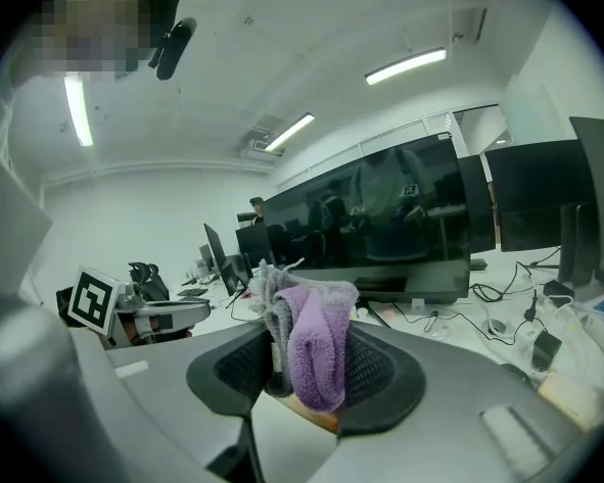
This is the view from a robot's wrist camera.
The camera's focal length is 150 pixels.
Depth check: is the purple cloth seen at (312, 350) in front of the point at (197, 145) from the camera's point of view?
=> yep
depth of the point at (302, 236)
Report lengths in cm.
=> ~50.2 centimetres
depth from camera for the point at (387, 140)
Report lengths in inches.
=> ~88.1 inches
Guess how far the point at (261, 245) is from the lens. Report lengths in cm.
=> ~127.5 centimetres
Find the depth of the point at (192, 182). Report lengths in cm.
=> ~278.3 centimetres
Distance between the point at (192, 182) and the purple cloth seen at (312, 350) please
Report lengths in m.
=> ~3.802 metres
